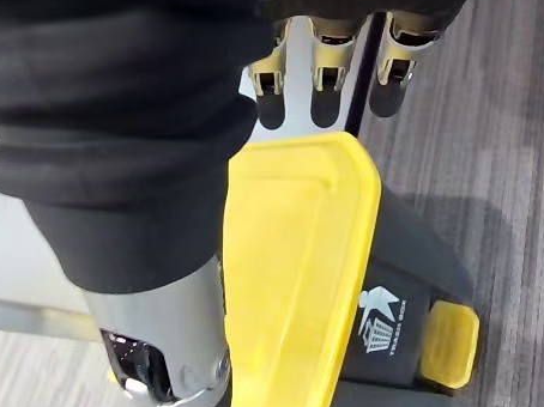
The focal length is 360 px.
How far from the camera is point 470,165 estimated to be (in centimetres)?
68.0

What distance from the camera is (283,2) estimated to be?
0.232 feet

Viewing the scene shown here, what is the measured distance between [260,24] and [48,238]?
51mm

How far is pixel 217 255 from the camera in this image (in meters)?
0.073

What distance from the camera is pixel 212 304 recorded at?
2.94 inches

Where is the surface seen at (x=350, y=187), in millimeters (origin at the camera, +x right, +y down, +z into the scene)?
(69, -15, 321)

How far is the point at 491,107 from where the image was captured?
69.1 centimetres

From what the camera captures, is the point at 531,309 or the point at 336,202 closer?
the point at 336,202

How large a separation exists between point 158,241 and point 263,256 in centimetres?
29.6

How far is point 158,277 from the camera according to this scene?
0.064 m

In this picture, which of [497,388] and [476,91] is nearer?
[497,388]

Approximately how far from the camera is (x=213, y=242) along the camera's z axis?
69 millimetres

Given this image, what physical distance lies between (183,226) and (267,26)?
0.037 metres

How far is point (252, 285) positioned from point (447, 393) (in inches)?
16.37

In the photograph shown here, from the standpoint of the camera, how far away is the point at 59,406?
4.213 ft

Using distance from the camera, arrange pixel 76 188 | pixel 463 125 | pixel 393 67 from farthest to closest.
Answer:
pixel 463 125 > pixel 393 67 > pixel 76 188

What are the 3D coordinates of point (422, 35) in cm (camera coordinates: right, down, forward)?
(4.8, -5.4, 11.4)

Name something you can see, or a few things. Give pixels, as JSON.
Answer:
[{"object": "trash can", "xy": [388, 404]}]
